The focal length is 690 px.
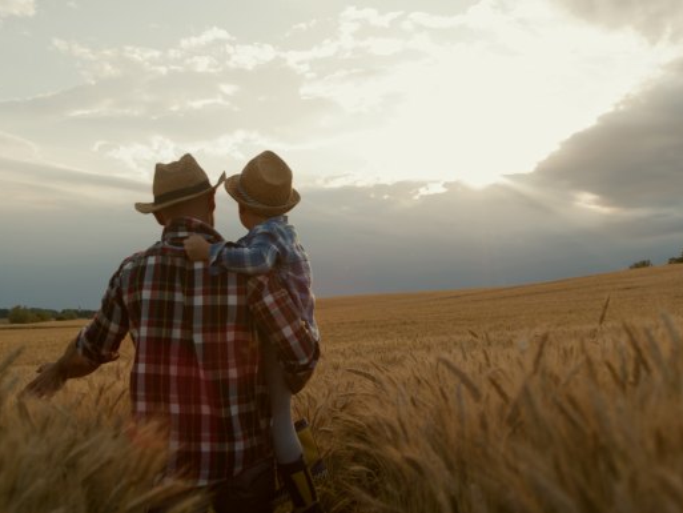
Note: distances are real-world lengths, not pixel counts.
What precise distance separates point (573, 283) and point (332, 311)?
1599 centimetres

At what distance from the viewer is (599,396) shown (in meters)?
1.49

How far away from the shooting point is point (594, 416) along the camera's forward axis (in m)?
1.59

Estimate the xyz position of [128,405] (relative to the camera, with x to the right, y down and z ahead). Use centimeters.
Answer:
(-108, 76, 353)

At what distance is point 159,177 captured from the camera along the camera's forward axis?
3.44 m

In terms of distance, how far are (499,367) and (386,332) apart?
1703 cm

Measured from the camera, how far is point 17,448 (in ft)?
6.42

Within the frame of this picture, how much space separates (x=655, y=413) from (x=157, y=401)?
7.47 ft

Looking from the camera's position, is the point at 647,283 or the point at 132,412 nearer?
the point at 132,412

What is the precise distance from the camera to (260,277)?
3.17 metres

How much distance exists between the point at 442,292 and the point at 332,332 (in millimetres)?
34503

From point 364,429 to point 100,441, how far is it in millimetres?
1792

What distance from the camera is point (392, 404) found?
3.14 m

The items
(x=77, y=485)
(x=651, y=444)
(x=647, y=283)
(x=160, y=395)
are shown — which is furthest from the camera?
(x=647, y=283)

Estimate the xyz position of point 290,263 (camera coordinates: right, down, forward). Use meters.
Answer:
(-0.26, 0.03, 3.51)

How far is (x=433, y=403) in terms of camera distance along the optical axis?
275cm

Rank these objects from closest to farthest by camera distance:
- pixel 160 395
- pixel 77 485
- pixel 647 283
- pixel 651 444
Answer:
pixel 651 444 < pixel 77 485 < pixel 160 395 < pixel 647 283

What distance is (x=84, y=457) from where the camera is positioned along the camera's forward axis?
81.2 inches

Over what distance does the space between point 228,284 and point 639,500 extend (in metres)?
2.17

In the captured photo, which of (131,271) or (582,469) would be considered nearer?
(582,469)

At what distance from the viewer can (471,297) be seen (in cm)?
4280

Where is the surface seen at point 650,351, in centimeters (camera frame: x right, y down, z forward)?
(80, 25, 176)

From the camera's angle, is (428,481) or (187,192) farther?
(187,192)
